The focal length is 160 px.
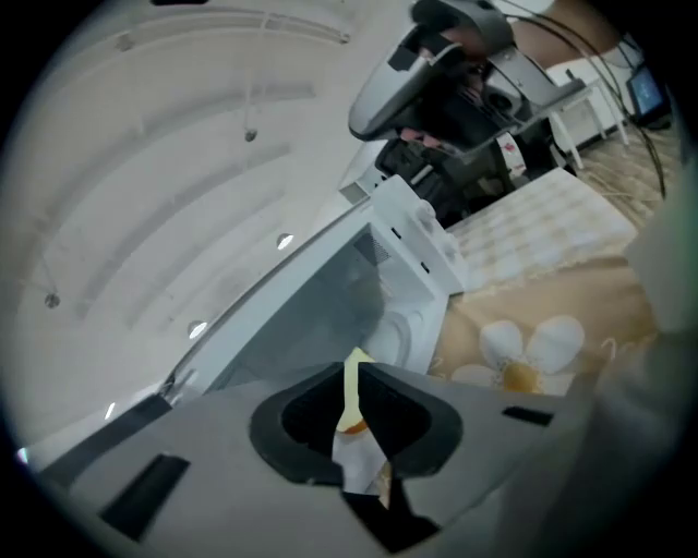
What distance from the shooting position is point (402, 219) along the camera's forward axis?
9.59 inches

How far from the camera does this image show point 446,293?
0.285 metres

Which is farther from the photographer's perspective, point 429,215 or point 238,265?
point 238,265

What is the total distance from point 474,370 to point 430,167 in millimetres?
601

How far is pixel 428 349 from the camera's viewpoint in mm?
220

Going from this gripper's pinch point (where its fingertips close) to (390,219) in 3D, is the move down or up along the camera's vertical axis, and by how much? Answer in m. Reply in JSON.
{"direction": "up", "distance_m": 0.147}

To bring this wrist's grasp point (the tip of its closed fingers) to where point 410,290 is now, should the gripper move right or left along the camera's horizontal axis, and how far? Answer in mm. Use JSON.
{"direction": "right", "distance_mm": 100}

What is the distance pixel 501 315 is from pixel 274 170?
15.629 ft

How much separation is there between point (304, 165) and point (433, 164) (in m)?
4.639

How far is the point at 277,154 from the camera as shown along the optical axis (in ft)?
10.101

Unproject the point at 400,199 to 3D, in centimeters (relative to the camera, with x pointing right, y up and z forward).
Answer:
(7.7, 12.3, 23.7)

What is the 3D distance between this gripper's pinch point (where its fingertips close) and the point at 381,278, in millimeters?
208

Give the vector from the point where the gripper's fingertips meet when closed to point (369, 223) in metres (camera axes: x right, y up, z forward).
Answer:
(0.019, 0.135, 0.128)

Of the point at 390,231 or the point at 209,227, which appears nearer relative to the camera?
the point at 390,231

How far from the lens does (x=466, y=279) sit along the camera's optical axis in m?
0.289

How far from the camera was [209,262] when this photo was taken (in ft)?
12.131

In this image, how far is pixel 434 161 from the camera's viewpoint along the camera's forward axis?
1.492 feet

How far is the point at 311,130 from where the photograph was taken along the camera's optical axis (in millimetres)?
3010

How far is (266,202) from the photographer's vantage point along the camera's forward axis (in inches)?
162.10

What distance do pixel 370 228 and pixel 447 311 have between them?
218 millimetres

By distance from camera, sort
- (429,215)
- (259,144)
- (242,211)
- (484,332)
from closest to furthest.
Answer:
(484,332), (429,215), (259,144), (242,211)

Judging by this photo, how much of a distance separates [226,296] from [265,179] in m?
4.662

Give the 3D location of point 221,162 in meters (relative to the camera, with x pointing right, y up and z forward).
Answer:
(-2.344, 2.096, 2.144)

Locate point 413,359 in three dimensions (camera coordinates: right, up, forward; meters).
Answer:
(0.091, -0.118, 0.216)

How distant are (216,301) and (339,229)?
702.9 centimetres

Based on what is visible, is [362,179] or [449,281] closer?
[449,281]

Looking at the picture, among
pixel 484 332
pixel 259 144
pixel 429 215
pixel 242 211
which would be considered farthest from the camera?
pixel 242 211
